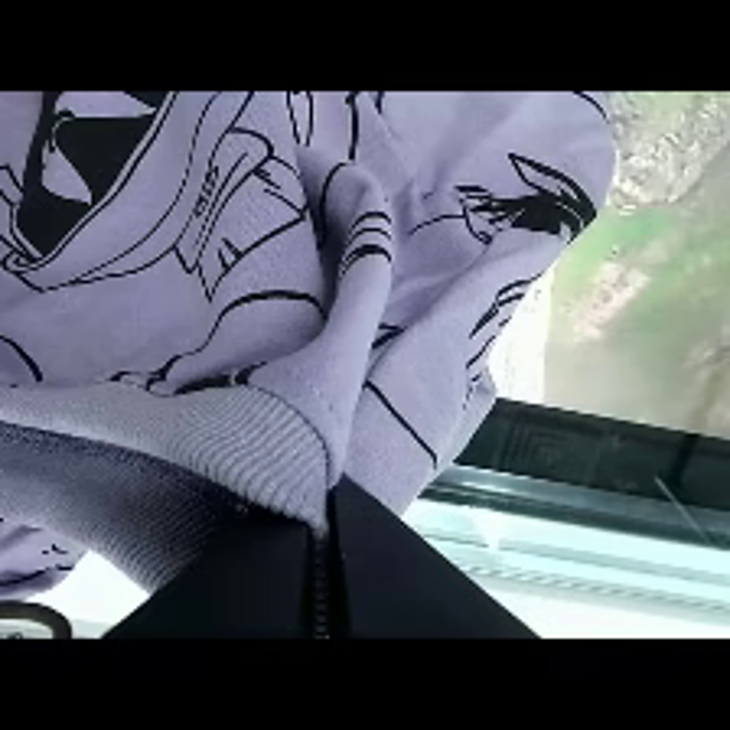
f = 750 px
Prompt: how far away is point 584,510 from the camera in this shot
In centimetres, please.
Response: 38.5 cm

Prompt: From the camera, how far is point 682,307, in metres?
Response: 0.343 m

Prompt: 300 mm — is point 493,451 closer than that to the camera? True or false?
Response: false

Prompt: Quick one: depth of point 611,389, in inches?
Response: 14.1 in

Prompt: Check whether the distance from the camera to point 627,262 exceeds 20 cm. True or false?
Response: true

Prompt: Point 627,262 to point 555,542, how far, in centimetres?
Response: 14.9 cm

